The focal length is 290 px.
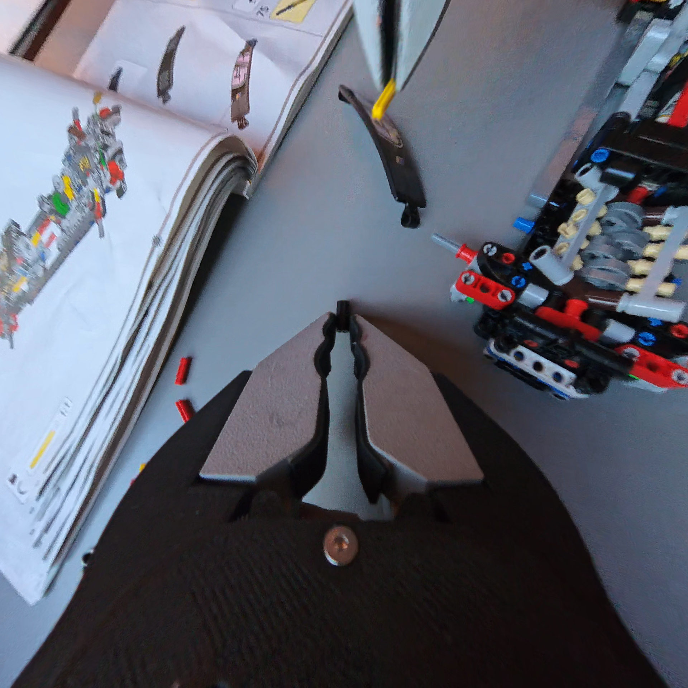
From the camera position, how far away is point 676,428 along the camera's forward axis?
0.122 meters

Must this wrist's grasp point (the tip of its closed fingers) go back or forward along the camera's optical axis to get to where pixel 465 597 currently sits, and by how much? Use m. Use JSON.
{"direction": "back", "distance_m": 0.108}

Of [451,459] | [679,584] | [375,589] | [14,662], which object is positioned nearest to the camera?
[375,589]

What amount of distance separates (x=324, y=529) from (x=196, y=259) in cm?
15.8

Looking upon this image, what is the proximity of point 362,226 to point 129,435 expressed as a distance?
0.180 meters

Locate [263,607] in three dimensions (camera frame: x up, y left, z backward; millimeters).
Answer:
(-39, 12, -43)

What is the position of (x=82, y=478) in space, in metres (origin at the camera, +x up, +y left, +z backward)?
(-0.073, 0.142, -0.157)

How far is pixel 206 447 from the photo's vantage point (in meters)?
0.071

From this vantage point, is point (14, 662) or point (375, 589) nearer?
point (375, 589)

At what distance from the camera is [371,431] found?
7.5 cm

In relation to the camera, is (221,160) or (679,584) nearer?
(679,584)

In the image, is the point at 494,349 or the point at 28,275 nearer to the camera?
the point at 494,349

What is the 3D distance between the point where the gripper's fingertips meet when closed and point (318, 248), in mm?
46

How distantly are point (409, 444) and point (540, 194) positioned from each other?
0.146 metres

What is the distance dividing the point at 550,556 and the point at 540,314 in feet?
0.302

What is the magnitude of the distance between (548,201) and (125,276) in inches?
8.67

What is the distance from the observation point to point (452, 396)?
86 millimetres

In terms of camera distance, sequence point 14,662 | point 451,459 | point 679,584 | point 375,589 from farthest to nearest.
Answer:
point 14,662 > point 679,584 > point 451,459 > point 375,589

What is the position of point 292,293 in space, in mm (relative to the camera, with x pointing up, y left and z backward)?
(29, 29, -165)

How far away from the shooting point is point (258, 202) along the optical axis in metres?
0.180

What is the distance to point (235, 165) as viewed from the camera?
162mm

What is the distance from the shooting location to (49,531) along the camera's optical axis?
0.516 ft

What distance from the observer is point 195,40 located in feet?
0.685

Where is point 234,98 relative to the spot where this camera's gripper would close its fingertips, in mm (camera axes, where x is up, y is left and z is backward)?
(149, 73, -40)

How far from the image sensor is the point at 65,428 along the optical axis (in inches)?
6.35

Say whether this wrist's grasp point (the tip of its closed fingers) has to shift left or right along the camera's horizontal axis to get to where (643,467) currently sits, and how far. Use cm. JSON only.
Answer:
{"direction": "right", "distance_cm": 12.6}

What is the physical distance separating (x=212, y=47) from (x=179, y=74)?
30mm
